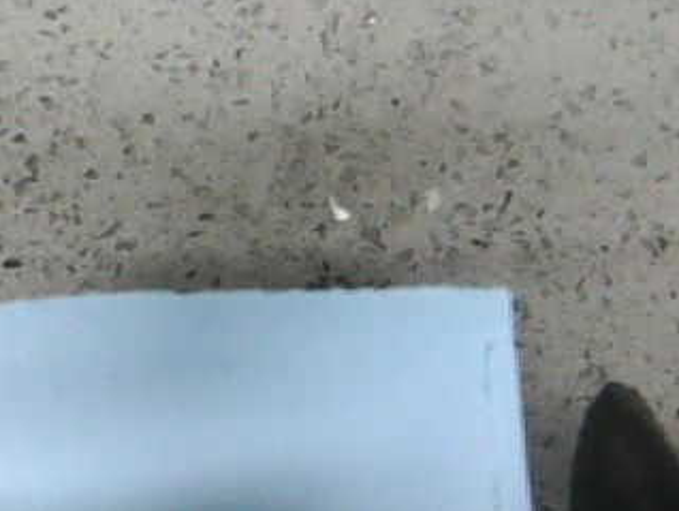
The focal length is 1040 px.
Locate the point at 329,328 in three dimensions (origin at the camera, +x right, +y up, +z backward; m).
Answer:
(-0.001, -0.007, -0.107)

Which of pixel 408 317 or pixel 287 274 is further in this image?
pixel 287 274

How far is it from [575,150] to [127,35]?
77 millimetres

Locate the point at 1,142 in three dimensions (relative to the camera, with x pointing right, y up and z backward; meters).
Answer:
(-0.055, 0.018, -0.168)

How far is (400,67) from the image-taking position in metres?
0.179

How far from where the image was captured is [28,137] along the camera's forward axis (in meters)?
0.169

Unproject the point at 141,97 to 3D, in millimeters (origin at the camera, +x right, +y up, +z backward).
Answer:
(-33, 26, -172)

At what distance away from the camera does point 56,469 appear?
101 mm

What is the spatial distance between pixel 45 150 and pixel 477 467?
0.316 feet

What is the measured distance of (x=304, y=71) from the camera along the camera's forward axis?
177 millimetres

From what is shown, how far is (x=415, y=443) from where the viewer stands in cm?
10.5

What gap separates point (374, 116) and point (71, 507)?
95 millimetres

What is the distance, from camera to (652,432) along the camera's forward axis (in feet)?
0.341

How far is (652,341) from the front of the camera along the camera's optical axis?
17.2 cm

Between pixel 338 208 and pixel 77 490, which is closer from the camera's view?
pixel 77 490

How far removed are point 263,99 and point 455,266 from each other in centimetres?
4.2

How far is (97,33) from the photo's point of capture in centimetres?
17.4

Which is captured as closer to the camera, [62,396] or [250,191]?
[62,396]

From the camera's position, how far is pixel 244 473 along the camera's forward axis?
0.336 feet

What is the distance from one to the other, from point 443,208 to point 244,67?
0.133 feet
